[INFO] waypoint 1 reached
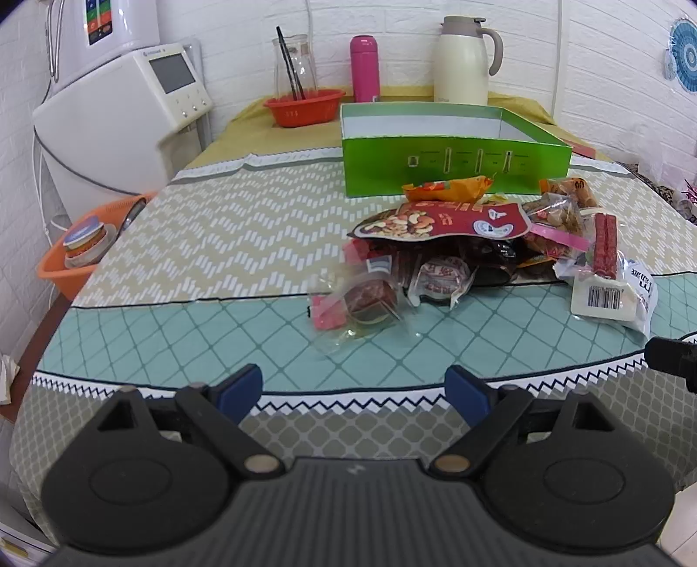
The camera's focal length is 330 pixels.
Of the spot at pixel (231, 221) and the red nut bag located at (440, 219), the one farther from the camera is the spot at pixel (231, 221).
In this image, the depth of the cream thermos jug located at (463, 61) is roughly 56.4 cm.
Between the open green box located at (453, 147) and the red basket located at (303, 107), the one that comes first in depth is the open green box.
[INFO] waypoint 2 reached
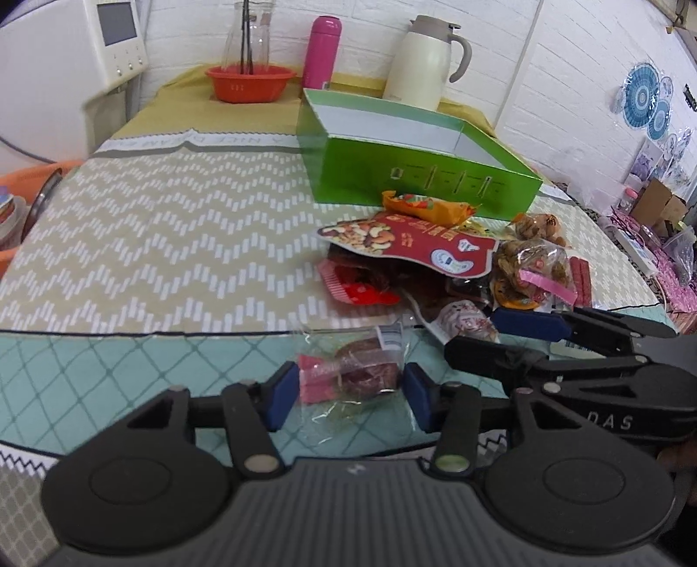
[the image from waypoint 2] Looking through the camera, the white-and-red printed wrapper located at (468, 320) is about 20.0 cm away.
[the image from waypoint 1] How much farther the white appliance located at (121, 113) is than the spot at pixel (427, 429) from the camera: 32.1 cm.
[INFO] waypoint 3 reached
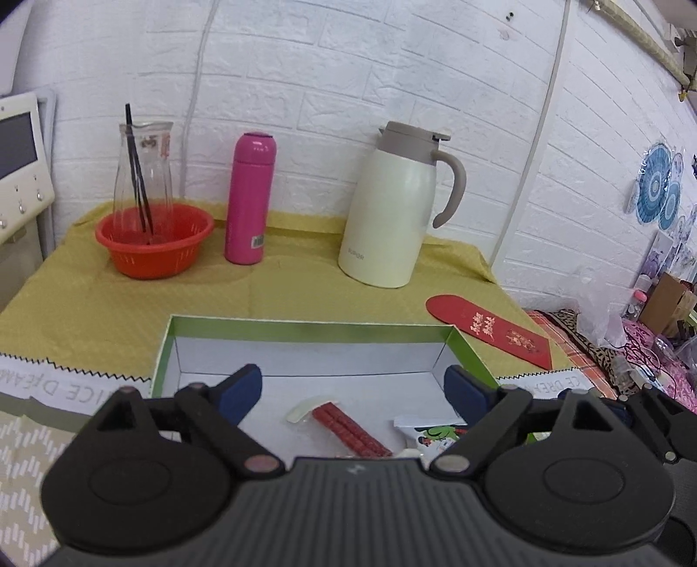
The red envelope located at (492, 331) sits 48.4 cm from the camera.
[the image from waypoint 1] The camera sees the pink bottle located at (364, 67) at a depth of 60.5 cm.
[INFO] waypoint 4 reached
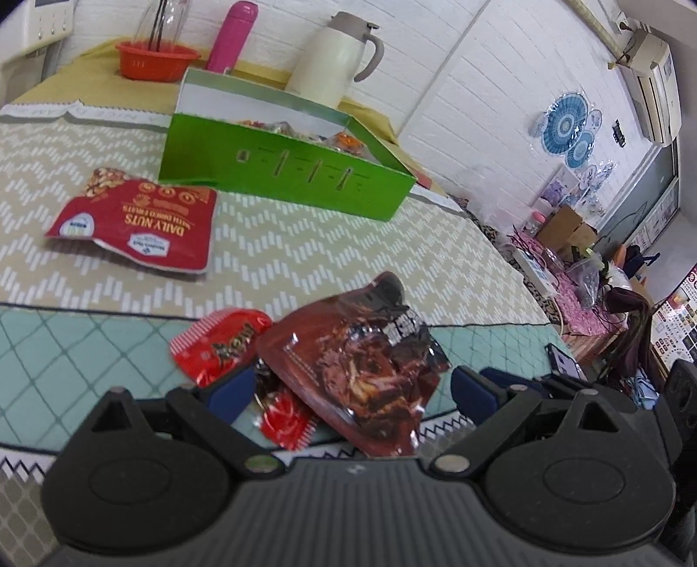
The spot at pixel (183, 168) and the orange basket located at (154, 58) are 37.3 cm apart.
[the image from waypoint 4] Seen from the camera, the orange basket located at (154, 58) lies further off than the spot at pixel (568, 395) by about 16.0 cm.
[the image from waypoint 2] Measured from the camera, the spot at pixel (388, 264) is 23.1 cm away.
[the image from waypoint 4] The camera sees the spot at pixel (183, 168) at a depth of 24.5 cm.
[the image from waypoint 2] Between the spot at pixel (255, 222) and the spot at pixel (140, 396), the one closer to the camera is the spot at pixel (140, 396).
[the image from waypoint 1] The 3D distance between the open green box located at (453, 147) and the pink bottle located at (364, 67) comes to 46.2 cm.
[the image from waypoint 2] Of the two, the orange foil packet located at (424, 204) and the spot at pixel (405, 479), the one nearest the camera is the spot at pixel (405, 479).
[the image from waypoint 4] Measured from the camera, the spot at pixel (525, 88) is 86.5 cm away.
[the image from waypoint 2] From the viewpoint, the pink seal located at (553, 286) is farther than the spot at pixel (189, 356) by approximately 6.1 cm.
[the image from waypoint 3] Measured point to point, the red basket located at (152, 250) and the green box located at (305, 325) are 22.9 cm apart.
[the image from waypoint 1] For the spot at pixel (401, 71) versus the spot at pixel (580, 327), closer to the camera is the spot at pixel (580, 327).
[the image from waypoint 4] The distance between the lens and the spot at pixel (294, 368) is 16.8 cm.
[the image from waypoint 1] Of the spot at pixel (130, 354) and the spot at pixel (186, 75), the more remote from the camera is the spot at pixel (186, 75).
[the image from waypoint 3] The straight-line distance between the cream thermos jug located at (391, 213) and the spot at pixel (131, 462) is 46.8 cm.
